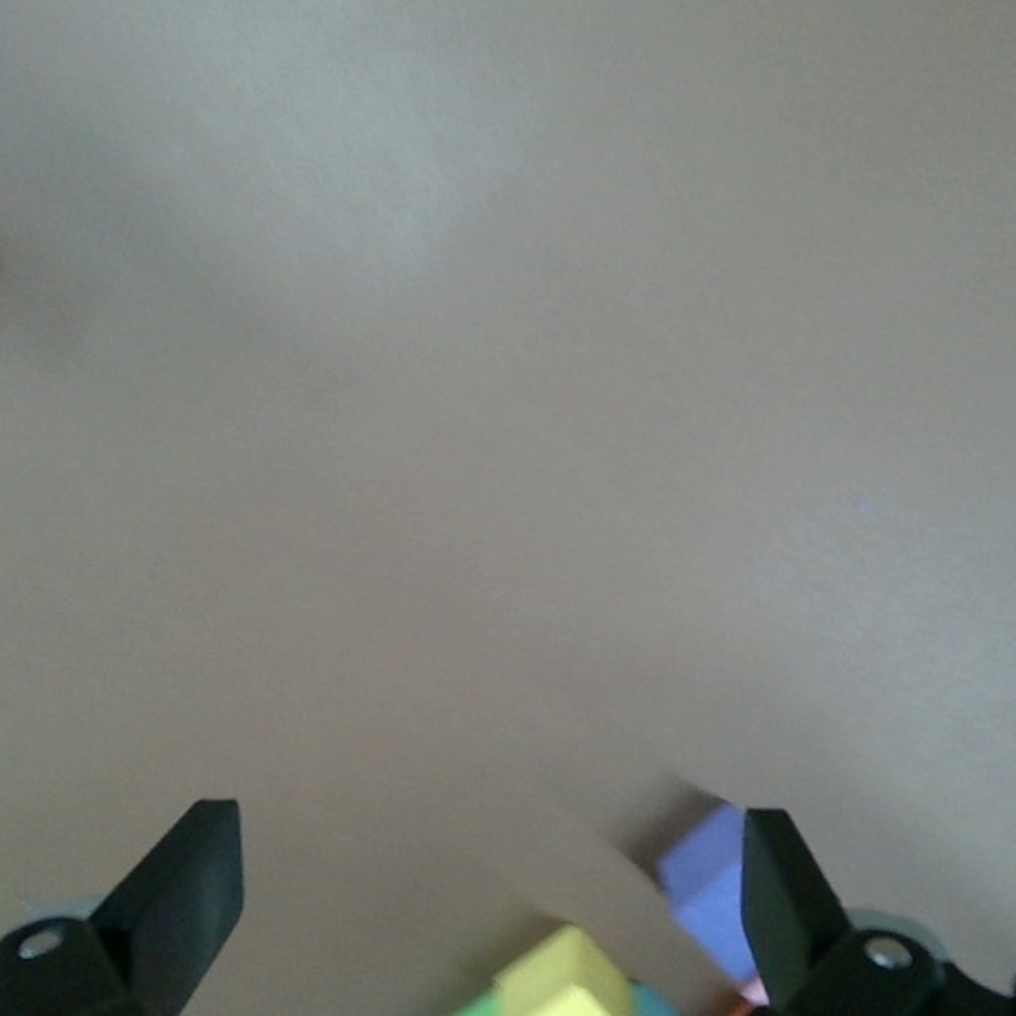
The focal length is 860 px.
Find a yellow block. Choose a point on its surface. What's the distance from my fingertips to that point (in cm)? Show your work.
Where the fingertips would meet: at (493, 852), depth ≈ 16.4 cm
Yellow block: at (567, 999), depth ≈ 49.0 cm
Ahead = object depth - fingertip depth = 49.0 - 16.4 = 32.6 cm
Right of the fingertips ≈ 2.2 cm
Down from the fingertips ≈ 20.9 cm
Distance = √(ahead² + right² + down²) = √(32.6² + 2.2² + 20.9²) = 38.8 cm
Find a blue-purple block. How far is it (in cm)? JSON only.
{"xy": [699, 873], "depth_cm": 49.8}
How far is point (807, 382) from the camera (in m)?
0.492
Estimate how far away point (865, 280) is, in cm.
48.3
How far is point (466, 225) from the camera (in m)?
0.482
